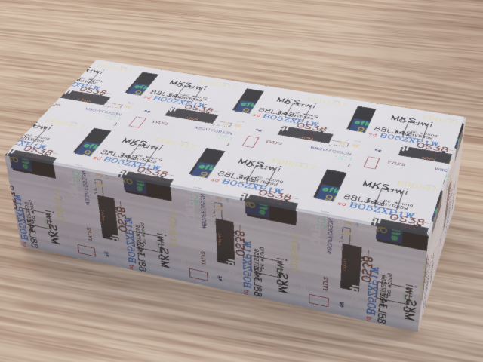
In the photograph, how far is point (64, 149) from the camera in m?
0.42

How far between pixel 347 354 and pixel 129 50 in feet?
0.90

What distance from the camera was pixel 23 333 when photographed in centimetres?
40.2

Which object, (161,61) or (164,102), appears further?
(161,61)

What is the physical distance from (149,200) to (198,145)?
1.29 inches

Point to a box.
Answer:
(243,188)

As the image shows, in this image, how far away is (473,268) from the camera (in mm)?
429

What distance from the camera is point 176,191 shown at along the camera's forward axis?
1.306 ft

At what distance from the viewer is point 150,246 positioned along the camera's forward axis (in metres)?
0.42

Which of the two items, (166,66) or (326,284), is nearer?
(326,284)

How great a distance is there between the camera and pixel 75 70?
578 mm

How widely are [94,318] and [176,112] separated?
0.10 meters

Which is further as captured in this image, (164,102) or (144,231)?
(164,102)

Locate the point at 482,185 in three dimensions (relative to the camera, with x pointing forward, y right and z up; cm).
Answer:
(47.9, 11.4, -0.2)

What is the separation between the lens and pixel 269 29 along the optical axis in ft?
2.02

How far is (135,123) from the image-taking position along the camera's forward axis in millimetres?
436

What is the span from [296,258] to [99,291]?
0.09 meters

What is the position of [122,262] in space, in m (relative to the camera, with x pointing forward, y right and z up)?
(0.431, -0.051, -0.035)
